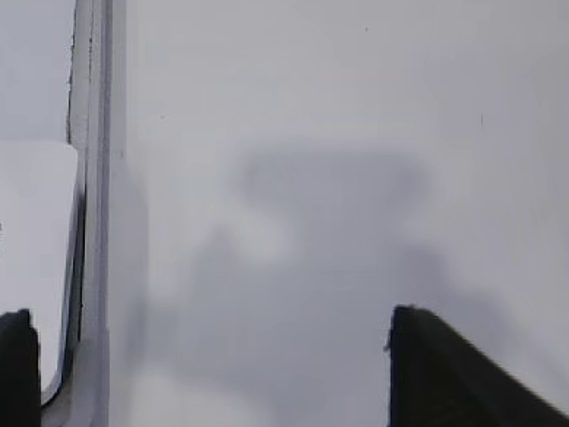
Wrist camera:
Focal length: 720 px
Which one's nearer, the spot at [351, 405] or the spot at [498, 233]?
spot at [351, 405]

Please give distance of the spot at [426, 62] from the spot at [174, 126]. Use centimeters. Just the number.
16.2

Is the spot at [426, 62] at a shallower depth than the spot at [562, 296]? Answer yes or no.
No

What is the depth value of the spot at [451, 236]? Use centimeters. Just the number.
37.7

